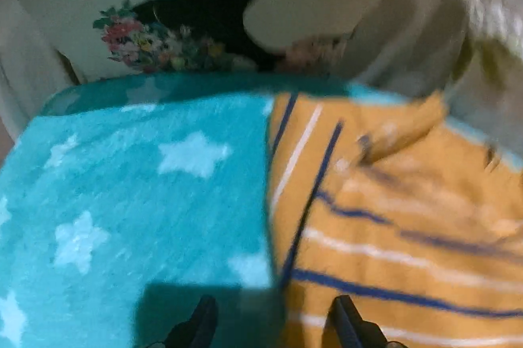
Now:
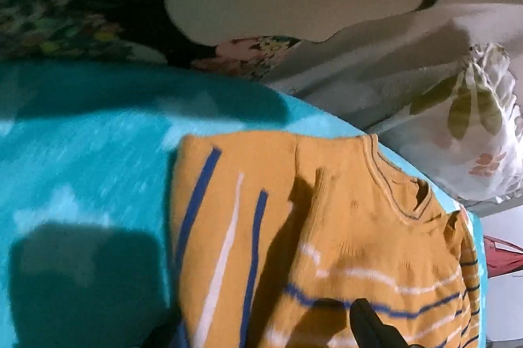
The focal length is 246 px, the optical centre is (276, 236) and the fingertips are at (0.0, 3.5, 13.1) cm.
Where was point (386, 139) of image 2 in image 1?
[452, 112]
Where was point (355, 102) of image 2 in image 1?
[414, 87]
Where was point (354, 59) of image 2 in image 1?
[395, 49]
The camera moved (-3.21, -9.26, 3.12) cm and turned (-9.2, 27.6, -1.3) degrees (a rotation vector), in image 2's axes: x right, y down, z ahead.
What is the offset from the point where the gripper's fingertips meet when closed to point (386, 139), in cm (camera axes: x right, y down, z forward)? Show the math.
Match in image 1: (452, 112)
Lens distortion: too large to triangulate
Depth ≈ 28.6 cm
Right of the camera ≈ 14.7 cm
Down from the camera ≈ -12.9 cm
Offset = (right, down, depth) - fingertips = (14.7, -12.9, 28.6) - (0.0, 3.5, 13.1) = (14.7, -16.4, 15.5) cm
Between the fingers? no
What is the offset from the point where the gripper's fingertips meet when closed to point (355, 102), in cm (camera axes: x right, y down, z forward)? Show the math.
Match in image 1: (414, 87)
Lens distortion: too large to triangulate
Depth ≈ 26.9 cm
Right of the camera ≈ 10.1 cm
Down from the camera ≈ -17.1 cm
Offset = (right, down, depth) - fingertips = (10.1, -17.1, 26.9) - (0.0, 3.5, 13.1) = (10.1, -20.6, 13.8) cm
Between the fingers? no
